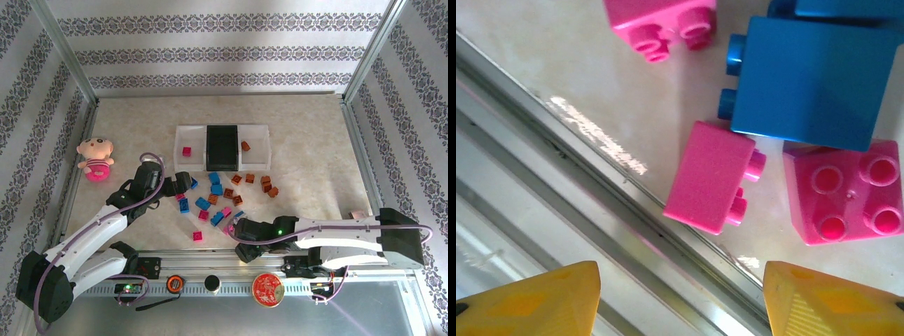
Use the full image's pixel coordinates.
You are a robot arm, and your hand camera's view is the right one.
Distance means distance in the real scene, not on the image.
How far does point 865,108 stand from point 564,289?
92 mm

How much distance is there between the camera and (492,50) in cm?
11.9

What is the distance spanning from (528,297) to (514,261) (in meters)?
0.080

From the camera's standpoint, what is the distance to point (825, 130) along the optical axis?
0.076m

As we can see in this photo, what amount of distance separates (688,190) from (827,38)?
0.057 meters

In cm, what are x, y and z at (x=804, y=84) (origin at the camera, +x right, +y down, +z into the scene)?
(3.4, -2.4, 7.5)

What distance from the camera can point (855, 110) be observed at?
0.074 meters

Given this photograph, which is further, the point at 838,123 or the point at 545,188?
the point at 545,188

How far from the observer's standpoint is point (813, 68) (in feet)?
0.241

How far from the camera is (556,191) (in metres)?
0.125

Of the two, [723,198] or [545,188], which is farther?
[545,188]

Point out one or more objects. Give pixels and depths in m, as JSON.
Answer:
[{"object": "pink brick", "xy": [708, 176], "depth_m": 0.086}, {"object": "metal rail", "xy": [562, 176], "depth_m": 0.123}]

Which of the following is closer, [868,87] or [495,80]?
[868,87]

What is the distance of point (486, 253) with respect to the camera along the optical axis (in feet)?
0.452

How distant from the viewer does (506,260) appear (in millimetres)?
137

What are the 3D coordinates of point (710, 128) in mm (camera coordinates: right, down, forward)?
(9, -13, 86)

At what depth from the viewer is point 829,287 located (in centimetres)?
7.1

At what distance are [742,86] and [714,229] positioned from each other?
0.043 m
